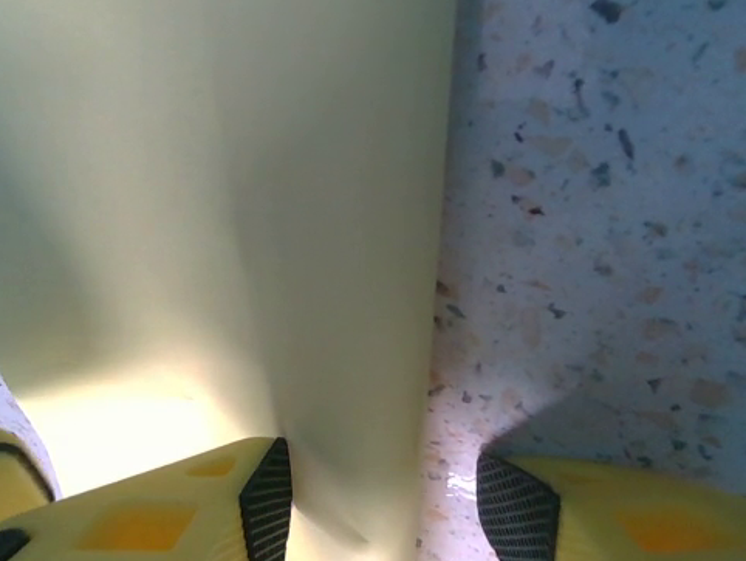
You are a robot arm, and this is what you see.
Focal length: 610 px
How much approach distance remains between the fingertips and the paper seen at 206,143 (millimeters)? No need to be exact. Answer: Roughly 10 millimeters.
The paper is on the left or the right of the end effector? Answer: That's left.
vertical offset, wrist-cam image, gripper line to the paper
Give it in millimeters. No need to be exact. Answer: I'd say 48 millimeters up.
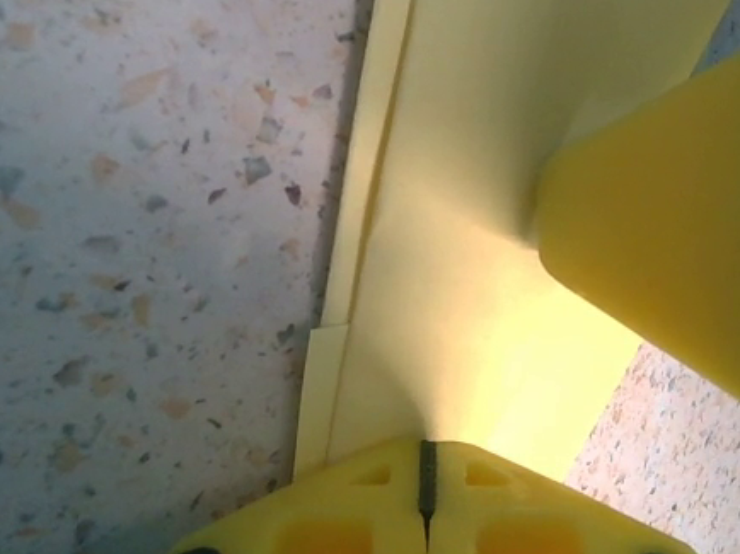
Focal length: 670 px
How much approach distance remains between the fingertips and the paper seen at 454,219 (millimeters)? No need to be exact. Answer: Roughly 14 millimeters.
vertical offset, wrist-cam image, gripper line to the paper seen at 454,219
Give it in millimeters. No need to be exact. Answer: I'd say 34 millimeters up.
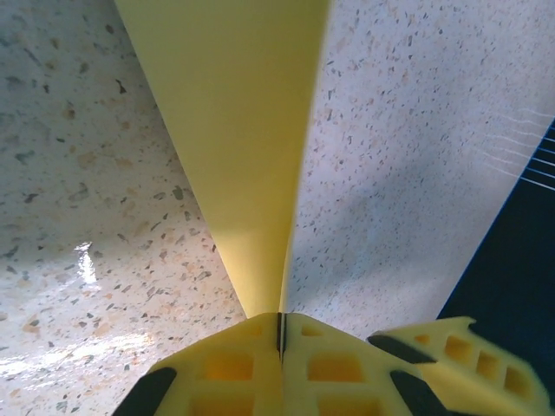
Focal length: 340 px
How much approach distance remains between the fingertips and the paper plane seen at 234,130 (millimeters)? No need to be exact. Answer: Roughly 36 millimeters.
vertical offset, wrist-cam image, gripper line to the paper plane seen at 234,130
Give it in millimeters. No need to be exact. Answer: I'd say 47 millimeters up.
